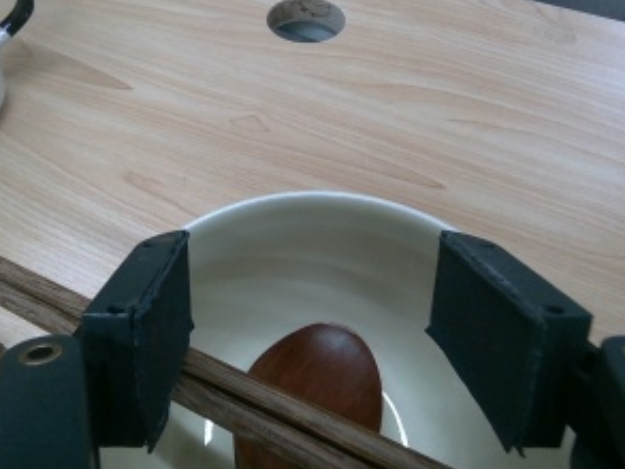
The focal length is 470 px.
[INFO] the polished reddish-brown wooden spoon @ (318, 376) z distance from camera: 145 millimetres
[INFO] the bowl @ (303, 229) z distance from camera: 137 millimetres
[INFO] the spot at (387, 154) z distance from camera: 236 millimetres
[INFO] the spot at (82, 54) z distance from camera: 266 millimetres
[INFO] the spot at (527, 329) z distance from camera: 75 millimetres
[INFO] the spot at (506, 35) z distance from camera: 296 millimetres
